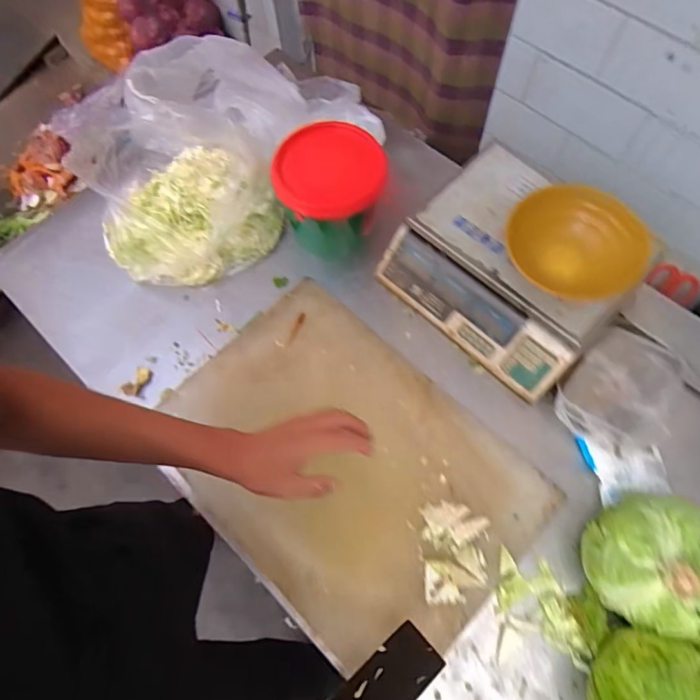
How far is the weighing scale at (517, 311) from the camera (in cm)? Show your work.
Edge pixels: (429, 202), (590, 345)
Real span ≈ 36.2 cm
Apparent span = √((590 − 429)² + (345 − 202)²) = 215 px
Focal length ≈ 480 px
Distance from the camera = focal length × real span / apparent span = 480 × 36.2 / 215 = 80.8 cm
